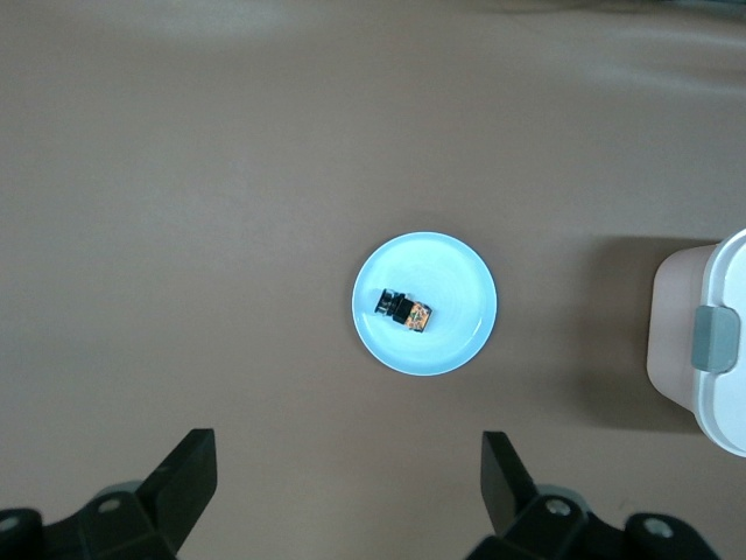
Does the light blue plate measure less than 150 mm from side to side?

No

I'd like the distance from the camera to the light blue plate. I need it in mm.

594

